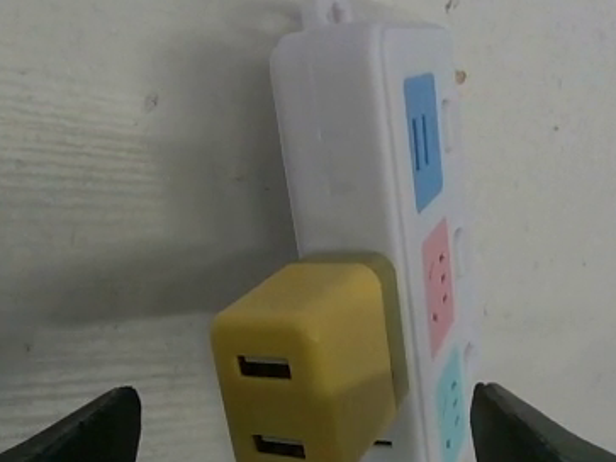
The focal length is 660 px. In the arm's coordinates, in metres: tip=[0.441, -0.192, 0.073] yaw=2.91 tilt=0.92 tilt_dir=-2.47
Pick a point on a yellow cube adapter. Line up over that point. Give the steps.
Yellow cube adapter: pixel (308, 350)
Where the gripper would land: (307, 393)
Offset right in the picture: about -0.013 m
Offset up in the picture: about 0.016 m
Picture right, in the arm's axes = (cos(yaw), sin(yaw)) = (cos(2.91), sin(2.91)) = (-0.973, 0.230)
Picture up, in the arm's axes = (-sin(yaw), cos(yaw)) = (-0.230, -0.973)
Move = offset right * picture right + offset up * picture up = -0.013 * (-0.973, 0.230) + 0.016 * (-0.230, -0.973) = (0.009, -0.019) m
Target = tip + move = (0.441, -0.192) + (0.009, -0.019) = (0.450, -0.211) m
Length of the move = sqrt(0.009^2 + (-0.019)^2) = 0.021 m
Already lined up (within 0.02 m)? 0.021 >= 0.02, so no
